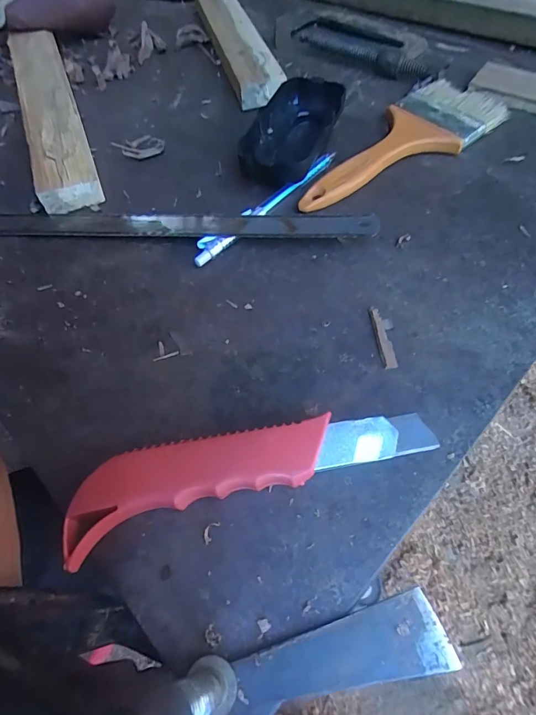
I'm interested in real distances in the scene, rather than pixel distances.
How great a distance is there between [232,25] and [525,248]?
0.37 meters

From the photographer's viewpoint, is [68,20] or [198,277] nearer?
[198,277]

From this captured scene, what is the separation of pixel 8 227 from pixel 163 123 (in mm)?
156

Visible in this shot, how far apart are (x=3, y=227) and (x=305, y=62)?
0.32 meters

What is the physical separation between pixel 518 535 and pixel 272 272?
0.89 metres

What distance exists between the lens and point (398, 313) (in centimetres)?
22.7

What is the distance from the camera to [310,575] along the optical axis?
0.533ft

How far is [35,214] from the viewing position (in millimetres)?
284

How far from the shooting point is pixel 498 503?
86.5cm

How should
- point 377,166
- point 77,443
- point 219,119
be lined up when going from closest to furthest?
point 77,443 < point 377,166 < point 219,119

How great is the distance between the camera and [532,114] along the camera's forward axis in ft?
1.07

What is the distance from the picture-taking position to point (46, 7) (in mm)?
405

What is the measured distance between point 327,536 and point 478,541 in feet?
2.78

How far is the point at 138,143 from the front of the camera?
1.069ft

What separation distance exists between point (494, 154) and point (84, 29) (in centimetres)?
44.5

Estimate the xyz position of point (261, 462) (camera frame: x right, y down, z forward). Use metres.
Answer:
(-0.003, 0.045, 0.170)

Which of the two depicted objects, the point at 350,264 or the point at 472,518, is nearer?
the point at 350,264

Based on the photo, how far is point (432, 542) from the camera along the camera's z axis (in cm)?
84.5

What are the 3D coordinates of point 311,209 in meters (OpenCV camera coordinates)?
(0.029, -0.100, 0.270)

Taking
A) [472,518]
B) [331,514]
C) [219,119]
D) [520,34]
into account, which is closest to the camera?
[331,514]

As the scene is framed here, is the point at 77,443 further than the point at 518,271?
No

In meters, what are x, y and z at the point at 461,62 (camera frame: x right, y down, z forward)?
(0.182, -0.278, 0.374)

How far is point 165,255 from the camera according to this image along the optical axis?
25.7 cm
